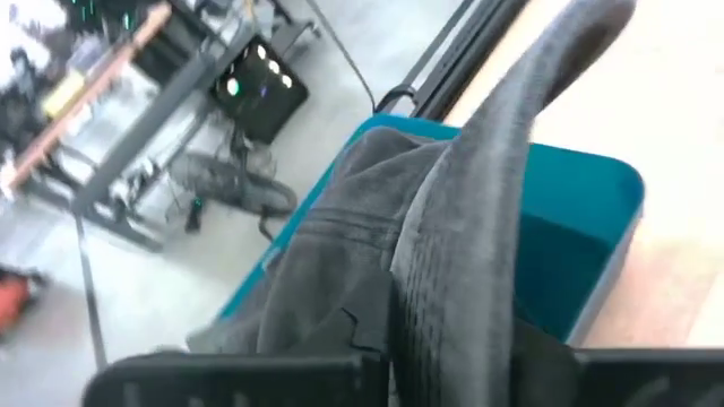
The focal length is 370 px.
Operator: Am I right that the blue bin seen at (566, 239) is closer to the camera than the spot at pixel (40, 358), or not?
Robot: yes
Operator: Am I right that the spot at pixel (37, 105) is closer to the camera than the spot at pixel (450, 265), or not?
Robot: no
Operator: Am I right that the spot at pixel (222, 295) is closer to the camera than the spot at pixel (68, 323), or not?
Robot: yes
Operator: Am I right that the spot at pixel (240, 140) is closer to the camera than the spot at pixel (690, 269), or not?
Robot: no
Operator: What's the spatial distance between the blue bin seen at (566, 239) and the spot at pixel (690, 269)? Answer in cm. Reply in plain English.
Robot: About 6cm, straight-line.
